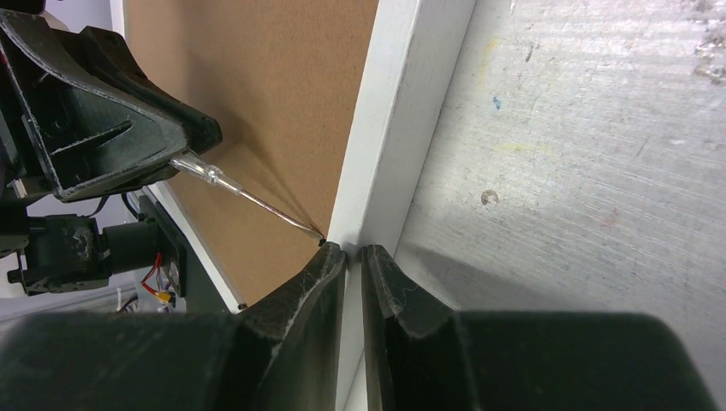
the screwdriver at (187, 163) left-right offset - Left by 88 mm.
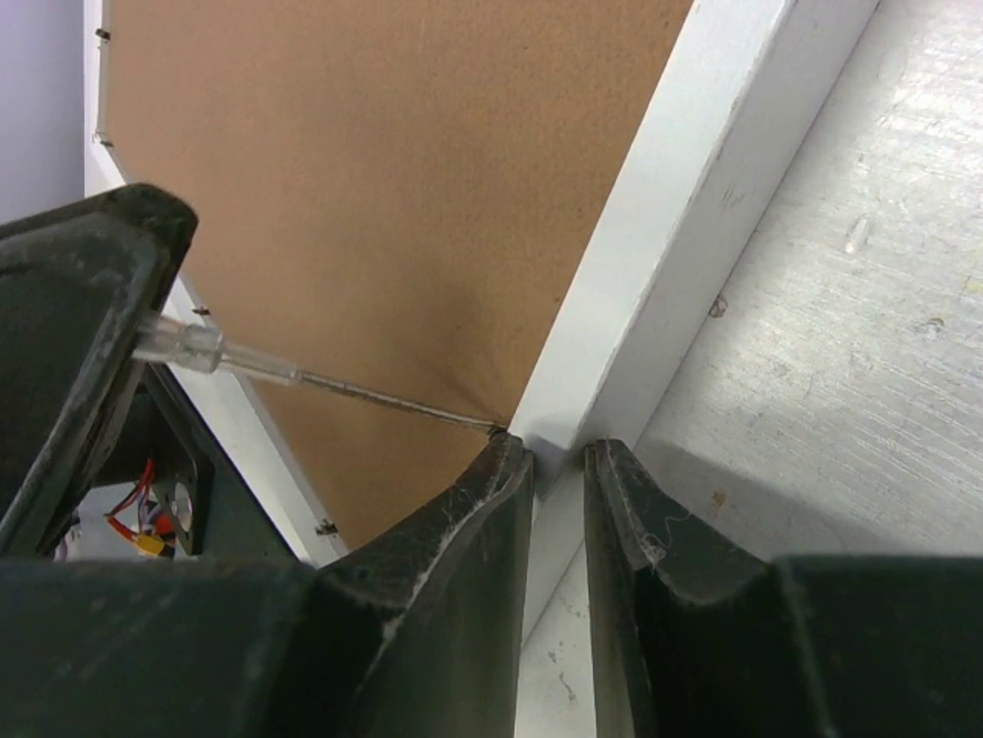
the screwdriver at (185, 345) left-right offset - Left by 76 mm.
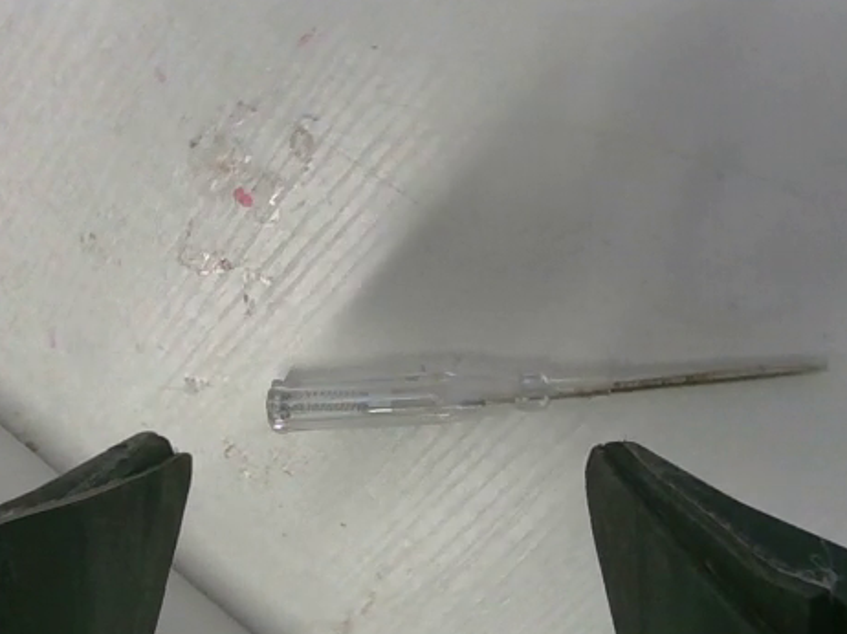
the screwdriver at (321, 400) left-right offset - Left by 17 mm.
